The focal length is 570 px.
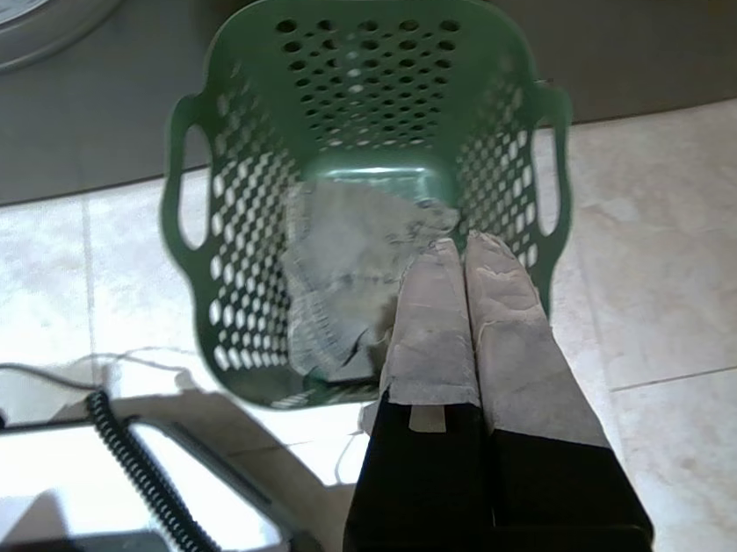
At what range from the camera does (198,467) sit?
522 millimetres

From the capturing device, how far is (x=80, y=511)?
510 mm

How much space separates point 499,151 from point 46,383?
66.2 centimetres

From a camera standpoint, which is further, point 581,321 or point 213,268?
point 581,321

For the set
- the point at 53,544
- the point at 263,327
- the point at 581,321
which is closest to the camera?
the point at 53,544

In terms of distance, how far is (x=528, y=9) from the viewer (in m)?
0.572

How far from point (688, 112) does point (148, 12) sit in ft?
2.505

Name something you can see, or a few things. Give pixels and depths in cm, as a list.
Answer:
- green basket (370, 73): 65.0 cm
- grey cloth (346, 278): 64.1 cm

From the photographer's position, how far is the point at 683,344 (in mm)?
776

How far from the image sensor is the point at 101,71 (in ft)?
1.968

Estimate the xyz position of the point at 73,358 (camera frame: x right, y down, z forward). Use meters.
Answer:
(-0.396, 0.110, 0.800)

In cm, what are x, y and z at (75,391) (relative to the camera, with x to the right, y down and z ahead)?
(-38.9, 15.4, 79.1)

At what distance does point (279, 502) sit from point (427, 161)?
50.3 cm

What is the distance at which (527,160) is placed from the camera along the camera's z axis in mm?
538

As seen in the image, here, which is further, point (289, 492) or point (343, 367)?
point (289, 492)

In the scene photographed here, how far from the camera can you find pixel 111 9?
52.7 centimetres

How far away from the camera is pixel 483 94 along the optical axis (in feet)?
2.086

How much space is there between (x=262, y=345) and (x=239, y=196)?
160 mm
